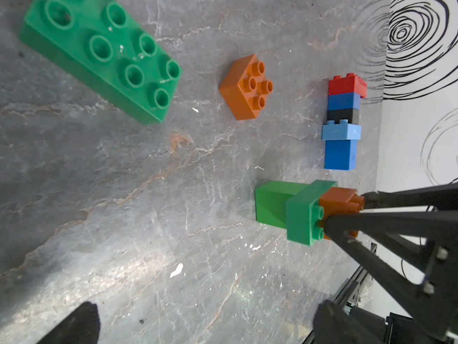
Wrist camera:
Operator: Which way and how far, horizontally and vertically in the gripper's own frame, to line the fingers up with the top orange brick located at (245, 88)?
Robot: 0.029 m right / 0.067 m up
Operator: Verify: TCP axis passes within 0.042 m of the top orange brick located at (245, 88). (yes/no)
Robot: no
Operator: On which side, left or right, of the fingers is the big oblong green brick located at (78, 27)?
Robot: left
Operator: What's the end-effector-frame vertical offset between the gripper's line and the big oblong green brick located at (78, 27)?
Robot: 0.096 m up
